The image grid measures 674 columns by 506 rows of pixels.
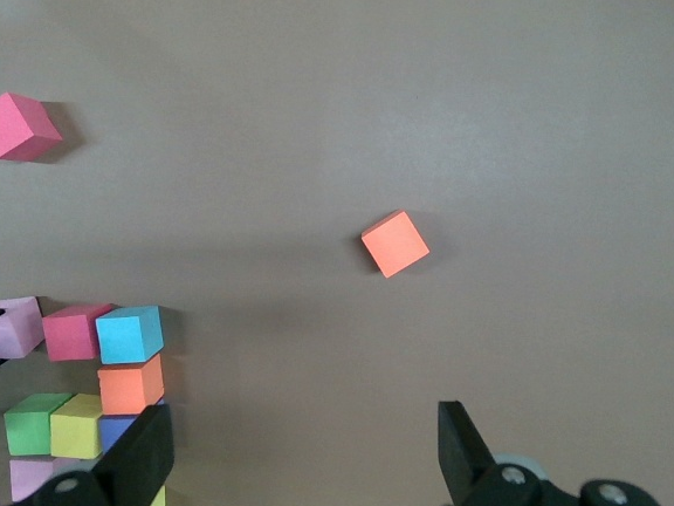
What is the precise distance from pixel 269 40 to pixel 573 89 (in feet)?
1.30

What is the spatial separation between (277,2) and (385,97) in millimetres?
184

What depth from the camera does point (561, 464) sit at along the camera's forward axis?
643mm

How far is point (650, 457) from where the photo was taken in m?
0.64

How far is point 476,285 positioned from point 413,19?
35.6 cm

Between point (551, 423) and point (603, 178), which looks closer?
point (603, 178)

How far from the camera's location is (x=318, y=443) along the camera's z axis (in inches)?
25.80

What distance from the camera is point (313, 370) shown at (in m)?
0.64

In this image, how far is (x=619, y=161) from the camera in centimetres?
58.1

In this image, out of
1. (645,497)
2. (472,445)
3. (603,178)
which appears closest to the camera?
(645,497)

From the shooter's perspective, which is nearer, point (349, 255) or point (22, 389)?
point (349, 255)

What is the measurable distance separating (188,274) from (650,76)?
0.66 metres

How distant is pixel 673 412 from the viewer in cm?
62.4

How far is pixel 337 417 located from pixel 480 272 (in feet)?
0.94

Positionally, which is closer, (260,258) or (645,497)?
(645,497)

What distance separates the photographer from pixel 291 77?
58.6 cm

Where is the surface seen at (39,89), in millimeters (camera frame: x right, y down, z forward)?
(-402, -221, 600)

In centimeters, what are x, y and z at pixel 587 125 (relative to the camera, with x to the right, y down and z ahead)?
(32.4, -16.4, 57.7)

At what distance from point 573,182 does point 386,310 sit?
0.30m

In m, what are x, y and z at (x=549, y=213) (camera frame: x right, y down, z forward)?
(0.280, -0.052, 0.595)

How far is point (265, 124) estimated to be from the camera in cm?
59.6

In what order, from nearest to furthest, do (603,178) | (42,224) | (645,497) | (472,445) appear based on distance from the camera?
(645,497), (472,445), (603,178), (42,224)

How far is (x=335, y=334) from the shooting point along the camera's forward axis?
63.1 cm
